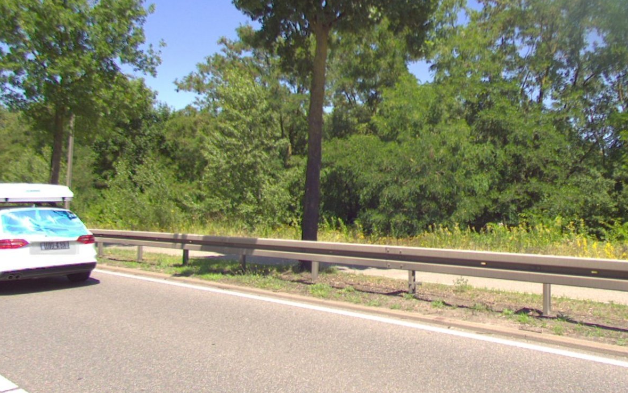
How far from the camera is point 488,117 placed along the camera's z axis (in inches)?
745

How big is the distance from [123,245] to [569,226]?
14.9 m

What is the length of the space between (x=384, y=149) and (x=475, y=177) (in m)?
3.62

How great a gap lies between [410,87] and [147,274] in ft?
45.2

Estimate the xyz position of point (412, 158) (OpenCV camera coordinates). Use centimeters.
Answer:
(346, -130, 1830)

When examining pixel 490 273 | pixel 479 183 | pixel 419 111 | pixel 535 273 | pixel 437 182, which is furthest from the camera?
pixel 419 111

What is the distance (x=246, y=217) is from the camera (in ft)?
80.3

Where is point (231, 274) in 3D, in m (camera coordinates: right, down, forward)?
(-1.47, 1.40, 10.06)

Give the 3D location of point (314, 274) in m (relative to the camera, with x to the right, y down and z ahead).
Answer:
(0.03, 1.25, 8.80)

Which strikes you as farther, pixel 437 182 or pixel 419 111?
pixel 419 111

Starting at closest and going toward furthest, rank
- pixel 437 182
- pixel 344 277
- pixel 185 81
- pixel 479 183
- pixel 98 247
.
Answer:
pixel 98 247, pixel 344 277, pixel 437 182, pixel 479 183, pixel 185 81

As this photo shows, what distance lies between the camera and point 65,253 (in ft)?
26.8

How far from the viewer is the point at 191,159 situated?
36.5 meters

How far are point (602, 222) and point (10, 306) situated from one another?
47.3 ft

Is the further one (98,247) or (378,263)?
(98,247)

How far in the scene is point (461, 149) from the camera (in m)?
18.3

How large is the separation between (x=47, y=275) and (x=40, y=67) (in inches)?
486

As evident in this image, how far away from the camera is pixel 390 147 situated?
65.6ft

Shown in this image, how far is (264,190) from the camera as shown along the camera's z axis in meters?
25.9

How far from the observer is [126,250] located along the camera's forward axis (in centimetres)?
910

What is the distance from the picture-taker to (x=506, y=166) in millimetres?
19896

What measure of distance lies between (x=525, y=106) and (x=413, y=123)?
551 centimetres
